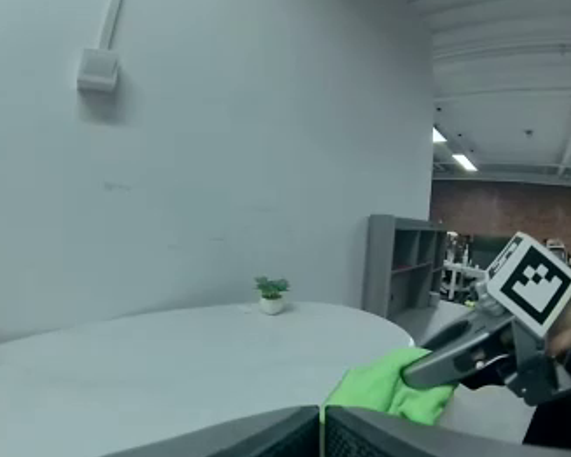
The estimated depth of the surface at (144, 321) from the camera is 58.0 cm.
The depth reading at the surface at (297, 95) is 93.8 cm.
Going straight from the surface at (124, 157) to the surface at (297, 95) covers 62.5 cm.
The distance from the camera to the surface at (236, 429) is 7.6 cm.
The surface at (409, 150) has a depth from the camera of 155.0 cm.
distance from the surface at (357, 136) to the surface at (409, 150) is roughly 58.3 cm
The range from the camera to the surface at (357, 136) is 118.1 cm.
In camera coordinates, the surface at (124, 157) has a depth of 60.3 cm.
